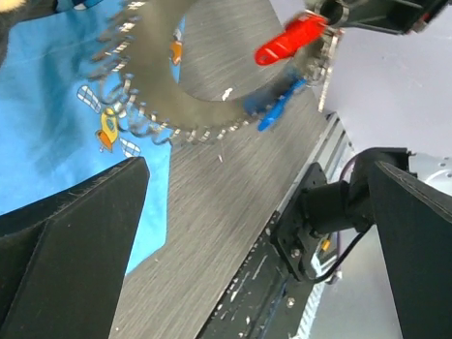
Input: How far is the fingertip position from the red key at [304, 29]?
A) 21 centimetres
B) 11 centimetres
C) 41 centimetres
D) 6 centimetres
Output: B)
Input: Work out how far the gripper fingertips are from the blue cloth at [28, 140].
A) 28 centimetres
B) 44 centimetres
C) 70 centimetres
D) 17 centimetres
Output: D)
